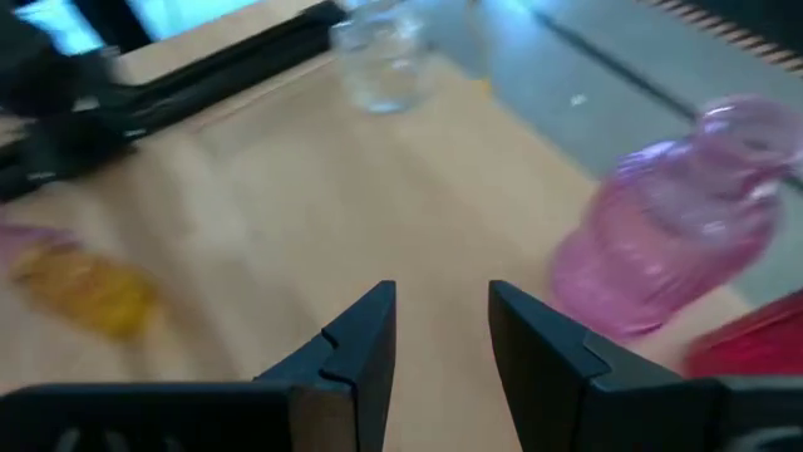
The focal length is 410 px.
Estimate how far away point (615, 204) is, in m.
0.168
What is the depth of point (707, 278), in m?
0.154
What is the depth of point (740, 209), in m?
0.142
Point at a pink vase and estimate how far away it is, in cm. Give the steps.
Location: (679, 225)
Endpoints: (637, 152), (724, 282)
Size in the image = √((724 − 637)² + (282 − 152)²) = 156 px
Physical size ≈ 6.0 cm
Depth = focal length × physical size / size in the image = 410 × 6.0 / 156 = 15.8 cm
